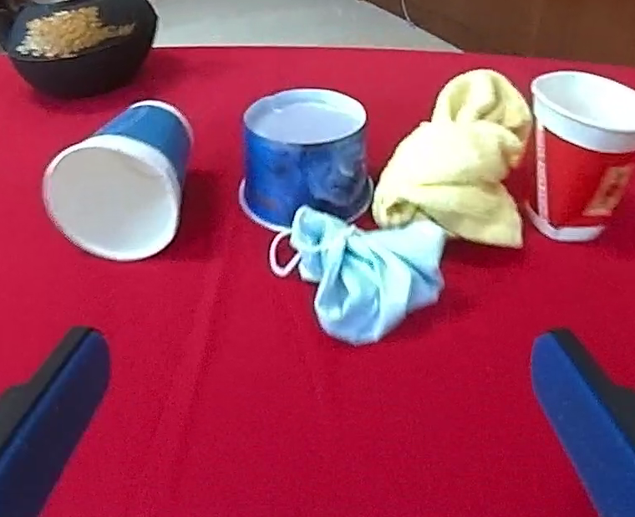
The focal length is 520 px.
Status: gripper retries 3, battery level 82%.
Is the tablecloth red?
Yes, it is red.
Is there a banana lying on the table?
No, there is no banana on the table.
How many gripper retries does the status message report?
The status message reports 3 gripper retries.
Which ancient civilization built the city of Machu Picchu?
Machu Picchu was built by the Inca civilization.
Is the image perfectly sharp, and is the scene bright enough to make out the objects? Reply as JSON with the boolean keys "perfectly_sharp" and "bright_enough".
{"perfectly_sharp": false, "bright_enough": true}
What depth would a depth sensor at the camera report for the red tablecloth at [248, 453]?
roughly 18.5 centimeters
Not the pixel distance, the real one: how far is the tipped blue paper cup at [120, 181] from the red paper cup at [588, 156]?
roughly 23.7 centimeters
Say whether the crumpled light-blue mask at [373, 277] is located less than 40 centimeters from the camera that shot this. True or false?
true
